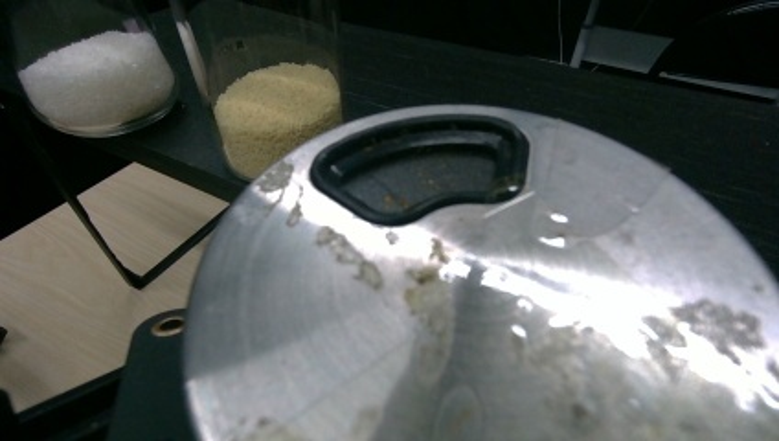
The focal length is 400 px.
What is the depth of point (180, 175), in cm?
19.3
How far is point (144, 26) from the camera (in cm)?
18.6
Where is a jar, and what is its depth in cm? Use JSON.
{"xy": [261, 43], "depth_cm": 12.9}
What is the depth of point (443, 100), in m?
0.227
